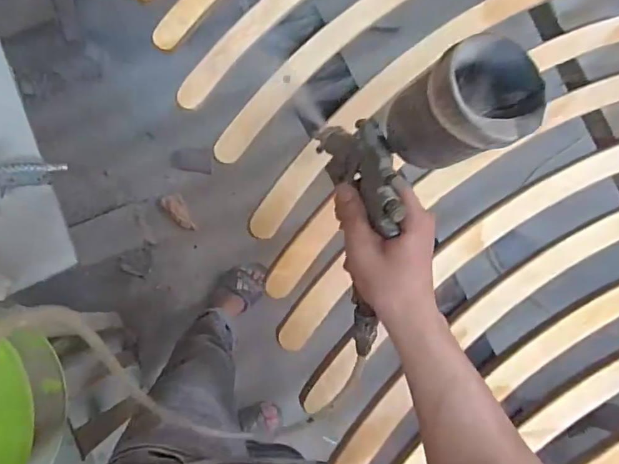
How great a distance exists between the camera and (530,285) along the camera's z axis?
71.4 cm

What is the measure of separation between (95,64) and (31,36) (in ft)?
0.781

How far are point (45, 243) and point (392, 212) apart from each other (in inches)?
16.64

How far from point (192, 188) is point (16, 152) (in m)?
0.847

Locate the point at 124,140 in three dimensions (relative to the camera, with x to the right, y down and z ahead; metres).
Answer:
(-0.556, -0.275, 1.348)

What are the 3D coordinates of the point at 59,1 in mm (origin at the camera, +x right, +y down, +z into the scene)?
(-844, -778, 1469)

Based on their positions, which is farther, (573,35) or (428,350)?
(573,35)

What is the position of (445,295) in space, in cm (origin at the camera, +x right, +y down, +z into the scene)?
(18.5, 8.6, 70.5)

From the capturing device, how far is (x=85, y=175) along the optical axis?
1.327m

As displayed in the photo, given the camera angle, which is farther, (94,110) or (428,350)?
(94,110)

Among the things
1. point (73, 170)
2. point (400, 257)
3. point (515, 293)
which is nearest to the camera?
point (400, 257)

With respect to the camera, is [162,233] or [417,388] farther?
[162,233]

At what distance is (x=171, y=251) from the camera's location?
1.338 m

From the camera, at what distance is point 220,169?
137.5cm

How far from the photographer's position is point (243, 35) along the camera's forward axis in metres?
0.635

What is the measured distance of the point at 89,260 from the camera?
1245 millimetres

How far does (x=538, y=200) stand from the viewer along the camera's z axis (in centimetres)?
71.2

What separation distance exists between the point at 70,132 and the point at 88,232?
338mm

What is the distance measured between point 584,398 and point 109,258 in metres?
1.095

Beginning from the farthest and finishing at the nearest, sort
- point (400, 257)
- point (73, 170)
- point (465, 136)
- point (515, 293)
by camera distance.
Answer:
1. point (73, 170)
2. point (515, 293)
3. point (400, 257)
4. point (465, 136)

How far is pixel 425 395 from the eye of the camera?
1.276 ft

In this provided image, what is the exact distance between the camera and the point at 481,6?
71.2 cm

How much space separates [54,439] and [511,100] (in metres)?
0.730
